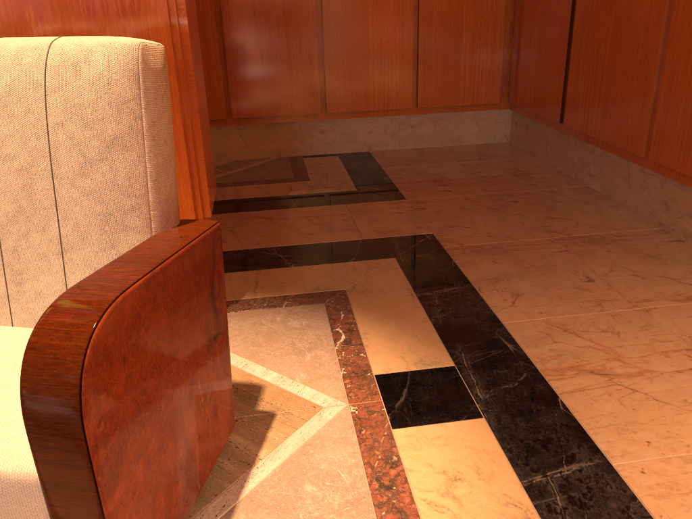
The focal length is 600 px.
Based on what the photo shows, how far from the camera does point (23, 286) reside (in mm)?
1291

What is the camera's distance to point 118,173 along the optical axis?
1203 mm

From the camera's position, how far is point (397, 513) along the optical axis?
1.27 m

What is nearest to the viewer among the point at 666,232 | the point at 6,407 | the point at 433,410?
the point at 6,407

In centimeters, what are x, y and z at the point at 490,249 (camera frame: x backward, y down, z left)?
(-256, 6, -62)

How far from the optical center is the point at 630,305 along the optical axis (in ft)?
6.81

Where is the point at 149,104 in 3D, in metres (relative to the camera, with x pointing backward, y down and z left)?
(-1.19, -0.26, 0.39)

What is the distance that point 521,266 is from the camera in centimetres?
239

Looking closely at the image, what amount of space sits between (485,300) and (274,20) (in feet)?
8.08

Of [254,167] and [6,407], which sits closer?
[6,407]

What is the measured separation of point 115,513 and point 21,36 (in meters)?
1.31

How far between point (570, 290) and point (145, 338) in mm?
1645

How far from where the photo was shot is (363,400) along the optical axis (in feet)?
5.36

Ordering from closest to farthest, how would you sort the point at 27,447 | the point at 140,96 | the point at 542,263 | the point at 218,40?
the point at 27,447
the point at 140,96
the point at 542,263
the point at 218,40

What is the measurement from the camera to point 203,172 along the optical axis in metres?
1.89

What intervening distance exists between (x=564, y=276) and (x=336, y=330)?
943 mm

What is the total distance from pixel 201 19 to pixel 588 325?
115 inches

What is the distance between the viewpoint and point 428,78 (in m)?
4.04

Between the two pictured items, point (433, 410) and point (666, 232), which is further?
point (666, 232)

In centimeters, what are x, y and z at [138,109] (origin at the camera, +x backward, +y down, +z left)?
(-118, -25, 41)

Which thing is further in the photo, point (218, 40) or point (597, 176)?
point (218, 40)

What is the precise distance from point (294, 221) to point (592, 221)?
142cm

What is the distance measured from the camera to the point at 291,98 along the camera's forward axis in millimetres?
3956
